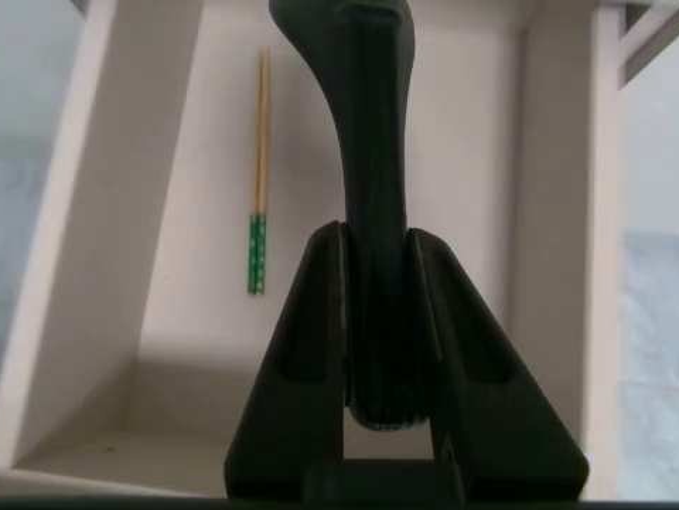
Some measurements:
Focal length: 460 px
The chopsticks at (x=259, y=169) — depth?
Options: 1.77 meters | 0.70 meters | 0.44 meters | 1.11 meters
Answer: 0.44 meters
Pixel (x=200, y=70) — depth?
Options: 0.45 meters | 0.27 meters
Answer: 0.45 meters
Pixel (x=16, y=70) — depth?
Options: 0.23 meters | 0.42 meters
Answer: 0.42 meters
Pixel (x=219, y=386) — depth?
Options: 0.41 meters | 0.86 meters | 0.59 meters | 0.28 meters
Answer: 0.41 meters
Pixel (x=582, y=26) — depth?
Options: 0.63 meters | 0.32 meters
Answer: 0.32 meters
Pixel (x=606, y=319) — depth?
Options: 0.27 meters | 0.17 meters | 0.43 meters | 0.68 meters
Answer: 0.27 meters
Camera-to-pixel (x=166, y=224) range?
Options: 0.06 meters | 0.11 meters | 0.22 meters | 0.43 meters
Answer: 0.43 meters
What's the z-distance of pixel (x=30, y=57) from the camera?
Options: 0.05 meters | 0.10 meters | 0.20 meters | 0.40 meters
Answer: 0.40 meters
